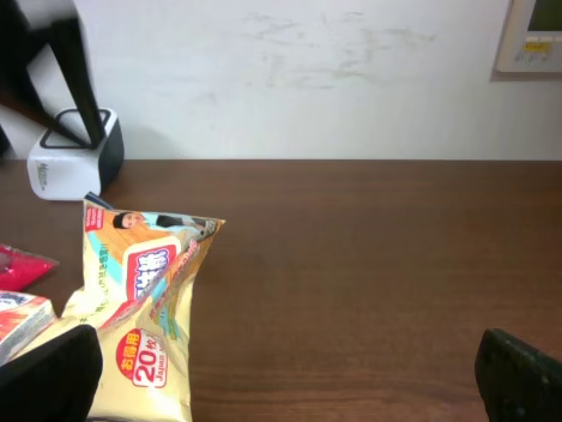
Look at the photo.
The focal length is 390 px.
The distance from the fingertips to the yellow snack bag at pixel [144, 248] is 269 millimeters.
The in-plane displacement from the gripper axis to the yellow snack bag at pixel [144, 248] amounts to 124 millimeters left and 102 millimeters down.
